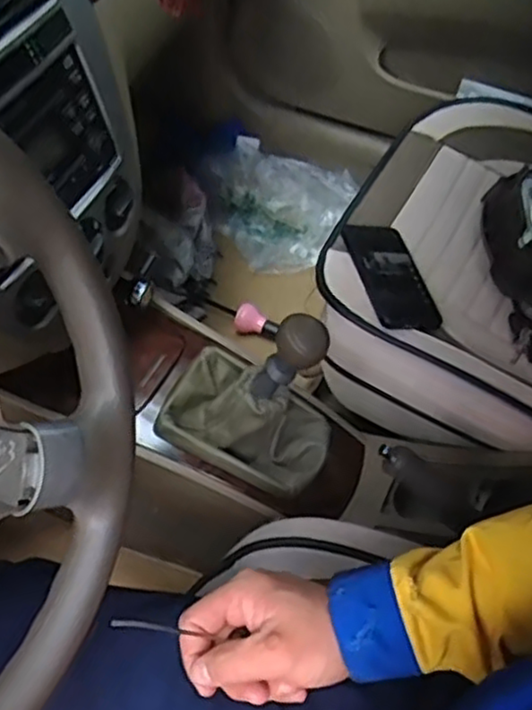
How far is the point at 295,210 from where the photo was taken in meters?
1.35

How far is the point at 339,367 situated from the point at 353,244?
0.503 feet

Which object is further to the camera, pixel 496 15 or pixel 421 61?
pixel 421 61

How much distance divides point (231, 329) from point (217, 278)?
11.8cm

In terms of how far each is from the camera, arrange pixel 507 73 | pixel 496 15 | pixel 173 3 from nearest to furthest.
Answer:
1. pixel 173 3
2. pixel 496 15
3. pixel 507 73

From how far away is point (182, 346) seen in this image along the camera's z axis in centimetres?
85.3

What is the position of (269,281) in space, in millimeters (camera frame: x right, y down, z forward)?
(6, -118, 1202)

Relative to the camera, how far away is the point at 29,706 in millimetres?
383

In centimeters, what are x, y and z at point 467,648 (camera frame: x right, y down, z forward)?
(12.7, 18.5, 43.1)

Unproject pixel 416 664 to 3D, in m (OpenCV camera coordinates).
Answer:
(0.100, 0.205, 0.454)

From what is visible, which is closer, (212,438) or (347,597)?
(347,597)

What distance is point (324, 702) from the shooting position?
471 millimetres

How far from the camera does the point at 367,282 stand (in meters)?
0.82

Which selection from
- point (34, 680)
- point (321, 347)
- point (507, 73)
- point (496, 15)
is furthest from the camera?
point (507, 73)

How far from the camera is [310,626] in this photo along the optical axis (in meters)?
0.45

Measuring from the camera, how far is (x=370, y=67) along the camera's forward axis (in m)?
1.17

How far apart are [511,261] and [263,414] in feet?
1.23

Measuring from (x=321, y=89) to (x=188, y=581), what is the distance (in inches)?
33.33

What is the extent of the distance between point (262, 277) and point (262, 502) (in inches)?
21.01

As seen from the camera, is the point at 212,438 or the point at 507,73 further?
the point at 507,73

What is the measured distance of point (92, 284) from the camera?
402 millimetres

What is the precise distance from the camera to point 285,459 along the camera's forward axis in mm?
788

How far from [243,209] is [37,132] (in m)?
0.72
